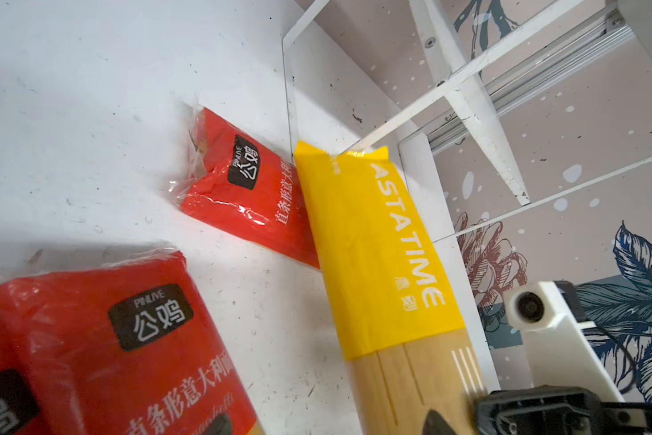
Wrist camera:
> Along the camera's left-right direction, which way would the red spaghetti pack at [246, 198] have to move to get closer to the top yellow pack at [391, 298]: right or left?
right
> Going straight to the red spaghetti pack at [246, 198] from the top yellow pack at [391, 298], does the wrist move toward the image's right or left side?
left
